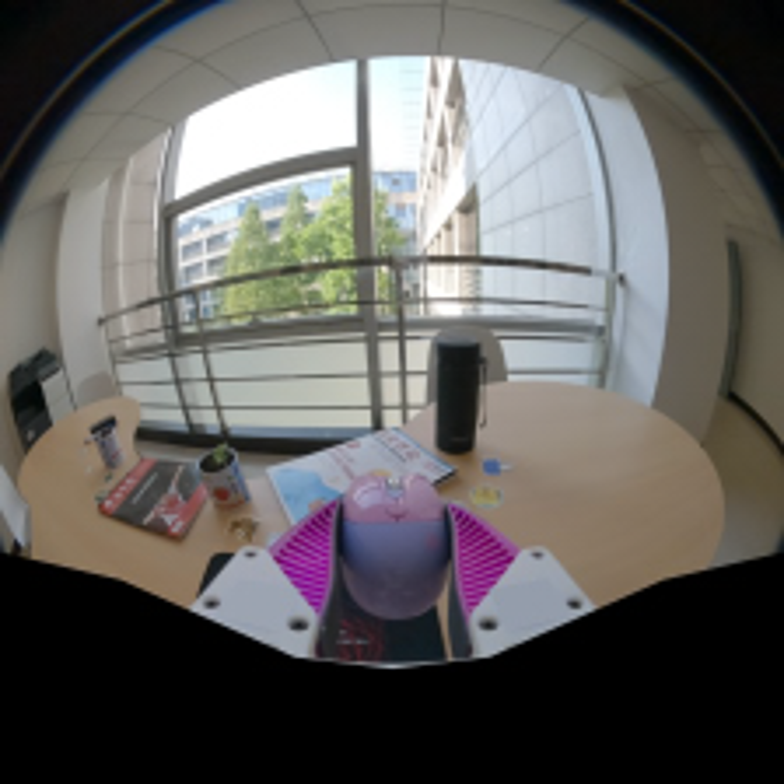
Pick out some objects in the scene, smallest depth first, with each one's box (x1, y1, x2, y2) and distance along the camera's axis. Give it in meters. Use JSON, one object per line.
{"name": "black mouse pad", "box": [200, 553, 444, 665], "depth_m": 0.251}
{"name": "potted plant", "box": [200, 444, 248, 508], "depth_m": 0.406}
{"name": "red black book", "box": [98, 458, 206, 539], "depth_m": 0.432}
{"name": "yellow green sticker", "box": [469, 486, 504, 508], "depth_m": 0.459}
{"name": "black thermos bottle", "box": [434, 336, 483, 455], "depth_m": 0.512}
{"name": "white chair", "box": [427, 326, 508, 402], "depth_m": 1.302}

